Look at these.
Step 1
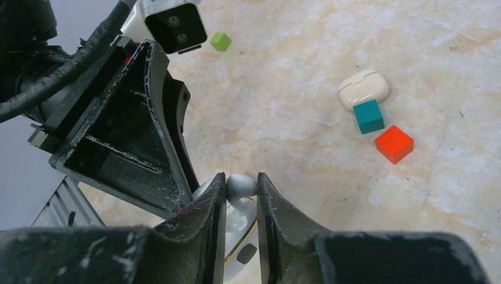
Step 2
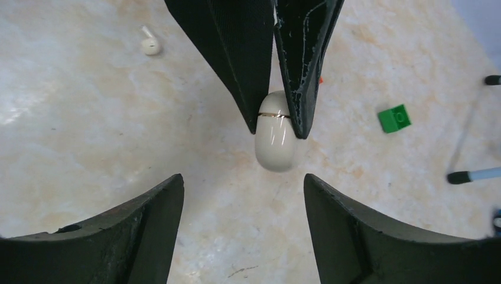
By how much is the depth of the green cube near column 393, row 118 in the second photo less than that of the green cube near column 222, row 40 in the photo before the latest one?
0.140 m
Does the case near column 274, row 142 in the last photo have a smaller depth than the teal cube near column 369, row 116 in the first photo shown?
yes
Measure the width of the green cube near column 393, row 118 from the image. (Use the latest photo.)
0.040 m
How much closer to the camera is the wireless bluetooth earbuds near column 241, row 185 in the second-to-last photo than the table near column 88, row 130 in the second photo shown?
0.084 m
